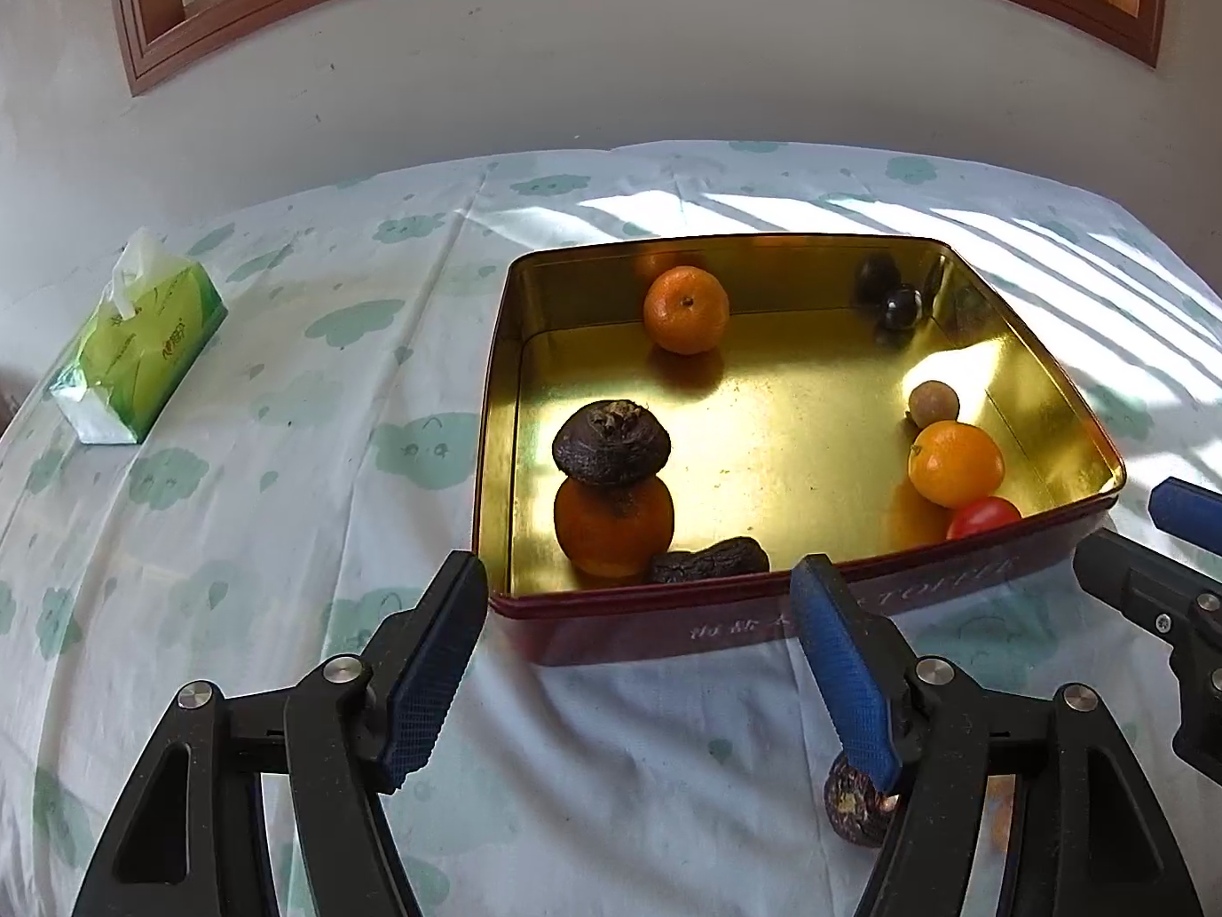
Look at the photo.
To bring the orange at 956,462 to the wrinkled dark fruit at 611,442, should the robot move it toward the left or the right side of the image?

left

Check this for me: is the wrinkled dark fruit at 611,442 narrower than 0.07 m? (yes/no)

Yes.

